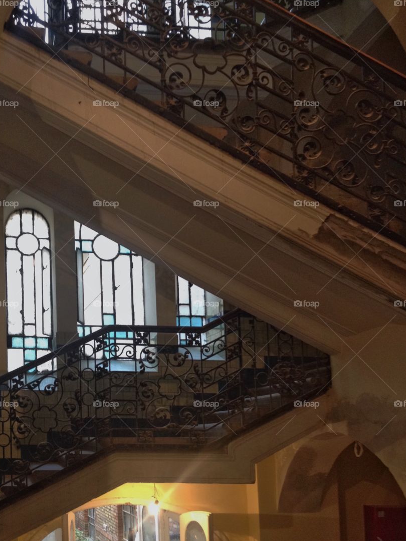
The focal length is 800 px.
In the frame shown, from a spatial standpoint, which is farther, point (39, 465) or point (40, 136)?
point (39, 465)

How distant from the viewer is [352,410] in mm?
7126

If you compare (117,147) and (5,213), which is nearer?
(117,147)

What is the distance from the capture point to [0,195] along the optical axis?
35.3 feet

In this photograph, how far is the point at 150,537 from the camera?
1282 centimetres

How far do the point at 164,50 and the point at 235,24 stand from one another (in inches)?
85.6

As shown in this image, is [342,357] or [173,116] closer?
[173,116]

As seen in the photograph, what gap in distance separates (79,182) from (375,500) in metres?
5.26

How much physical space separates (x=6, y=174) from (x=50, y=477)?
9.35 feet

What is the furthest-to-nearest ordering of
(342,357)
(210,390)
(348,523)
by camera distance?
(210,390)
(348,523)
(342,357)

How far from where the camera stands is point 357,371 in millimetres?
6976

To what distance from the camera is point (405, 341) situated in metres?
6.33

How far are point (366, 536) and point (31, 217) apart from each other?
605 centimetres

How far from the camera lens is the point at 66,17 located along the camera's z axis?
6963 mm

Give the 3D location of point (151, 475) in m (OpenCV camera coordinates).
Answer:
(-0.50, 1.96, 7.61)

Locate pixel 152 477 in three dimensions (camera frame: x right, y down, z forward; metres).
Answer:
(-0.49, 1.97, 7.61)

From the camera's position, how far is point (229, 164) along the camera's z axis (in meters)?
5.36

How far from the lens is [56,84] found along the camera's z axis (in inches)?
208

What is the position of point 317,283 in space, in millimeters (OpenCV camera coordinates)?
(876, 102, 6112)

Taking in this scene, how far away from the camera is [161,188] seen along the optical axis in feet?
19.6

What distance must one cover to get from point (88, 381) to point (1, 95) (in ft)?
12.2

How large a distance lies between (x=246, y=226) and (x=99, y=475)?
10.6 feet

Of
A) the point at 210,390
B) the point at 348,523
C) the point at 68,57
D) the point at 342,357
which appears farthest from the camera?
the point at 210,390
